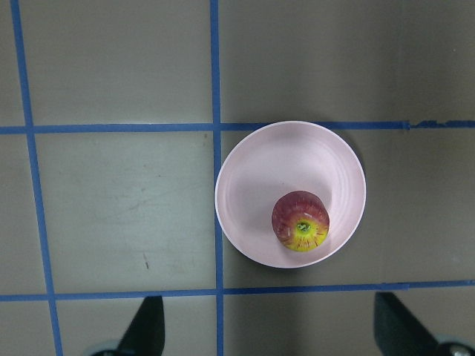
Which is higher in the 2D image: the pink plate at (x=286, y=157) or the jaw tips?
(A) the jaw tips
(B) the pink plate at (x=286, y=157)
(B) the pink plate at (x=286, y=157)
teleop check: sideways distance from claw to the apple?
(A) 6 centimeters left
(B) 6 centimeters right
(B) 6 centimeters right
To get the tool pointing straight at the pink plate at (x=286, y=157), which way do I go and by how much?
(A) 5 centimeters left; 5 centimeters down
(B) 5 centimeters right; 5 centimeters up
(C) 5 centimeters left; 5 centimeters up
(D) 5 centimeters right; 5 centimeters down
(B) 5 centimeters right; 5 centimeters up
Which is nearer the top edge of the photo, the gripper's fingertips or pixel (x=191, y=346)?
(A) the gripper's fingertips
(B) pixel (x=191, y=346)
(A) the gripper's fingertips
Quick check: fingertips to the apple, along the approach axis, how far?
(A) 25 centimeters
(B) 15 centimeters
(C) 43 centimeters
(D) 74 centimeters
(A) 25 centimeters
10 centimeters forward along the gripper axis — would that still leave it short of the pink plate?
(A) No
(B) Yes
(B) Yes
